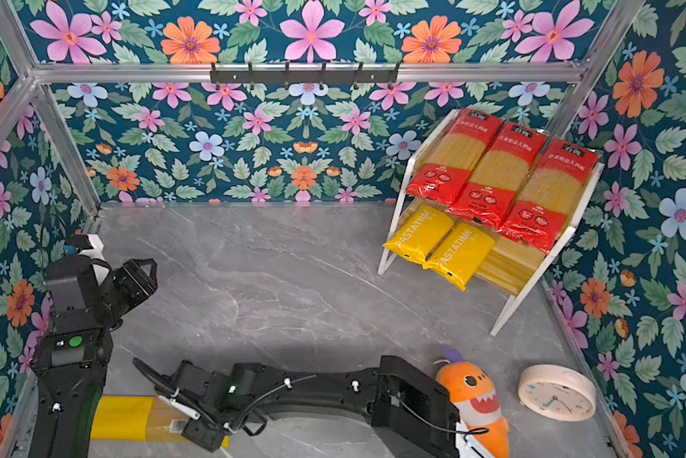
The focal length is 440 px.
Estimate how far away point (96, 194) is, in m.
1.25
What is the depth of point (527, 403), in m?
0.87
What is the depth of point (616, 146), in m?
0.89
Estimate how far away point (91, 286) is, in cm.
60.6
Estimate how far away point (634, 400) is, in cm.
86.2
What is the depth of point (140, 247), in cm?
115.6
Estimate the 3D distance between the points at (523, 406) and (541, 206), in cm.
41.2
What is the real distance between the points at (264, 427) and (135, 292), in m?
0.30
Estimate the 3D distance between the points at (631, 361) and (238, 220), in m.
0.93
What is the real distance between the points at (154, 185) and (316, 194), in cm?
45.5
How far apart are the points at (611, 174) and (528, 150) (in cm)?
23.0
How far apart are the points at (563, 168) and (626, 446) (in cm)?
57.5
